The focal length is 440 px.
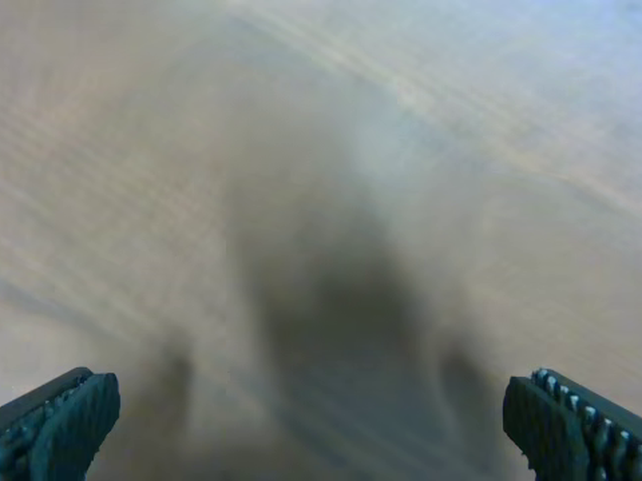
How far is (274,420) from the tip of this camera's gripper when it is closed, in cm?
6.0

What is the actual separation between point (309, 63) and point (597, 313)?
19.6 cm

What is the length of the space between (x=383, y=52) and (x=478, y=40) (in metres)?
0.080

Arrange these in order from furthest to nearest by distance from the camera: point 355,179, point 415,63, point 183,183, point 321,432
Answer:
point 415,63 > point 355,179 > point 183,183 > point 321,432

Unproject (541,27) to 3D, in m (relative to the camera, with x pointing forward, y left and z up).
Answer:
(0.332, -0.168, 0.163)

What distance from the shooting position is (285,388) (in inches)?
6.02

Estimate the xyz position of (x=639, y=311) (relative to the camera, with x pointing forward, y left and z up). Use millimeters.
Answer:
(205, -151, -34)

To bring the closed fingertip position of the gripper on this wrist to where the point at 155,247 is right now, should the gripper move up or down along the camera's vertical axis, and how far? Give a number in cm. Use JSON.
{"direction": "up", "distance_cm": 3.1}

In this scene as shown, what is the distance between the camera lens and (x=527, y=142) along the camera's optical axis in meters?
0.254

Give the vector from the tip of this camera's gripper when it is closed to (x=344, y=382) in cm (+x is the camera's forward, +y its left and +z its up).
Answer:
(6.3, -1.1, -1.8)

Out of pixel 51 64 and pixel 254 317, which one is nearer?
pixel 254 317

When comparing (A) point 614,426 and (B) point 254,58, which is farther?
(B) point 254,58

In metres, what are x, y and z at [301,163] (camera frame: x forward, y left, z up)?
(0.208, 0.009, 0.037)

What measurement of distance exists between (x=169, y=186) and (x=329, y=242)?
0.073 metres

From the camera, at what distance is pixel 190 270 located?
0.168 meters

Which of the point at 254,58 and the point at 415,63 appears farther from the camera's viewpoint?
the point at 415,63

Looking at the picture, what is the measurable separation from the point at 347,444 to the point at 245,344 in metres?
0.049

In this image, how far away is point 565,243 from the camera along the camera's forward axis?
0.218 m

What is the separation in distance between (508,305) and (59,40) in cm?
25.3

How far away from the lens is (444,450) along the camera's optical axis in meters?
0.153

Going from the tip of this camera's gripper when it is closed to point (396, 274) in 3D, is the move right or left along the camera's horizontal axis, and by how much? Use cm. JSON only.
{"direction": "right", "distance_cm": 3.5}

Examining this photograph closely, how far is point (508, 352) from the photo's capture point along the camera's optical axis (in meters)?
0.179

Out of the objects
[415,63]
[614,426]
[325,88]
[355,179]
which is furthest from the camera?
[415,63]

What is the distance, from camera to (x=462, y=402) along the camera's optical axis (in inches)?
6.45

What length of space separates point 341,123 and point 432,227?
7.3 centimetres

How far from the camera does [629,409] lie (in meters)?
0.178

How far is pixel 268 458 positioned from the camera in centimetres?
14.0
